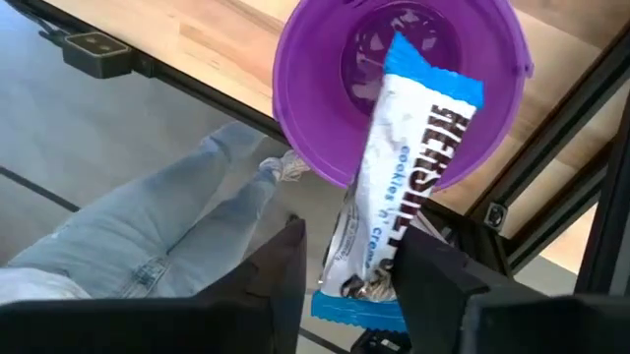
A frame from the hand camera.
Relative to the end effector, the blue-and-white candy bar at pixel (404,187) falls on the right.
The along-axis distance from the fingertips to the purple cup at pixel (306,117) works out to 14cm.
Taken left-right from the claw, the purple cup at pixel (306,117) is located 2cm left.
